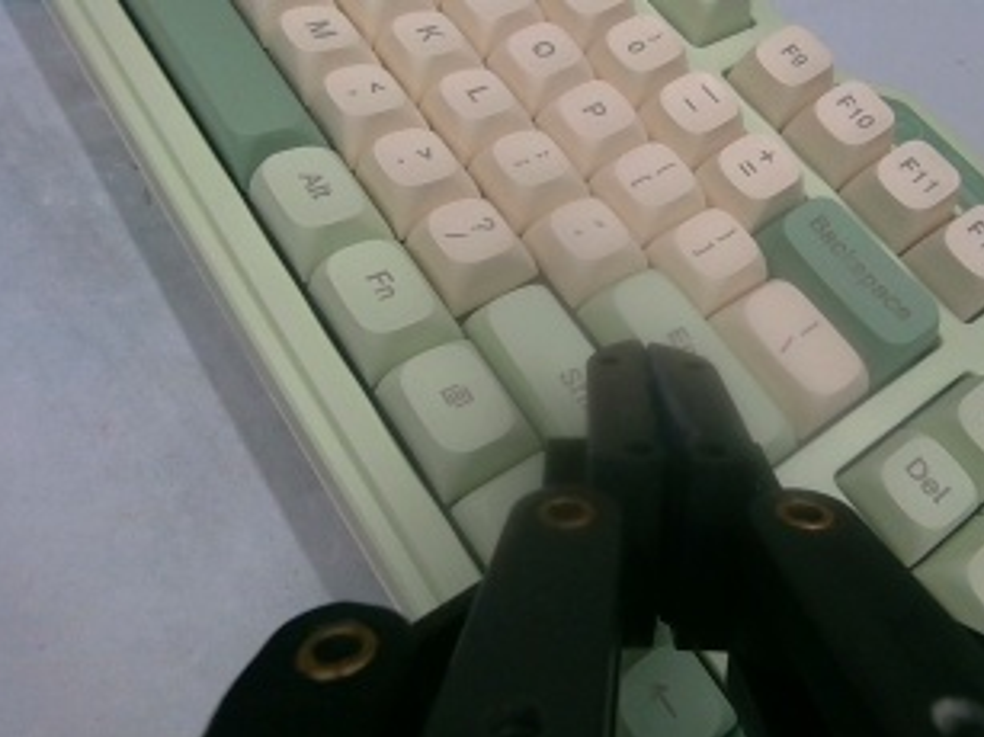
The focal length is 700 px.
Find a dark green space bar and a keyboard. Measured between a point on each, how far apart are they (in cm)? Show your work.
Dark green space bar: at (241, 104), depth ≈ 12.6 cm
Keyboard: at (482, 184), depth ≈ 13.1 cm
Difference across the image ≈ 4.5 cm
Depth difference = 13.1 - 12.6 = 0.5 cm
Total distance = √(difference across the image² + depth difference²) = √(4.5² + 0.5²) = 4.5 cm
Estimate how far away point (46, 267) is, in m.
0.133
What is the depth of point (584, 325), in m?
0.121
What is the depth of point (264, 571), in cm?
11.6
